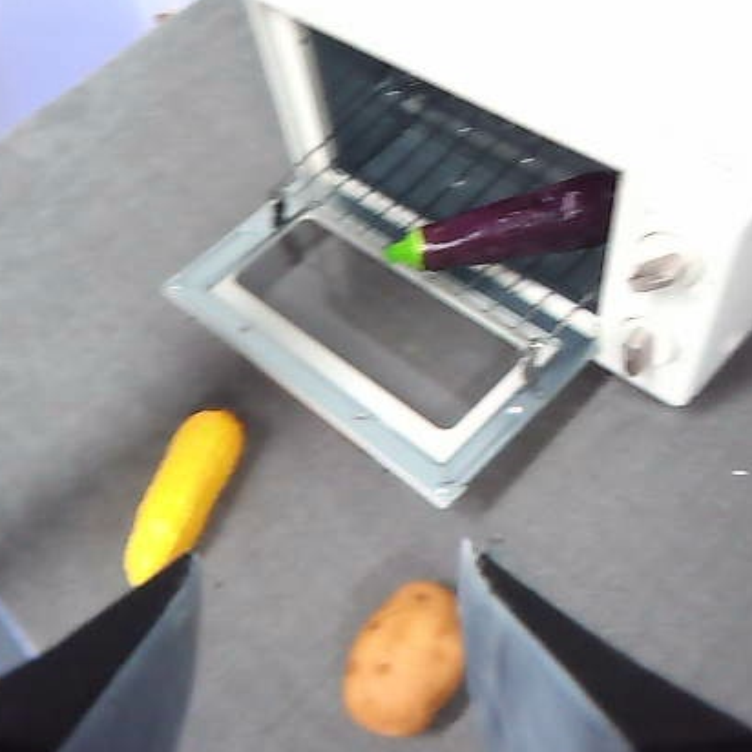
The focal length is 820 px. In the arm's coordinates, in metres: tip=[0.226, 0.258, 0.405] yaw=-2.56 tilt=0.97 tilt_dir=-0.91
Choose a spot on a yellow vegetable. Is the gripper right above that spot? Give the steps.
Yellow vegetable: at (187, 491)
Going straight down, the gripper lands: below the image
Offset right in the image ≈ -0.138 m
Offset up in the image ≈ 0.214 m
Image right, in the arm's axes = (cos(yaw), sin(yaw)) = (cos(-2.56), sin(-2.56)) = (-0.836, -0.549)
Image up, in the arm's axes = (-sin(yaw), cos(yaw)) = (0.549, -0.836)
Move = offset right · image right + offset up · image up = -0.138 · (-0.836, -0.549) + 0.214 · (0.549, -0.836) = (0.233, -0.103) m
Goal = tip + move = (0.226, 0.258) + (0.233, -0.103) = (0.459, 0.155) m
Length of the move = √(0.233² + (-0.103)²) = 0.255 m
Lined up (within 0.02 m)? 0.255 ≥ 0.02, so no
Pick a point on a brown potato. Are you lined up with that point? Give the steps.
Brown potato: at (404, 656)
Going straight down, the gripper lands: below the image
Offset right in the image ≈ 0.002 m
Offset up in the image ≈ 0.093 m
Image right, in the arm's axes = (cos(yaw), sin(yaw)) = (cos(-2.56), sin(-2.56)) = (-0.836, -0.549)
Image up, in the arm's axes = (-sin(yaw), cos(yaw)) = (0.549, -0.836)
Move = offset right · image right + offset up · image up = 0.002 · (-0.836, -0.549) + 0.093 · (0.549, -0.836) = (0.049, -0.079) m
Goal = tip + move = (0.226, 0.258) + (0.049, -0.079) = (0.275, 0.179) m
Length of the move = √(0.049² + (-0.079)²) = 0.093 m
Lined up (within 0.02 m)? 0.093 ≥ 0.02, so no
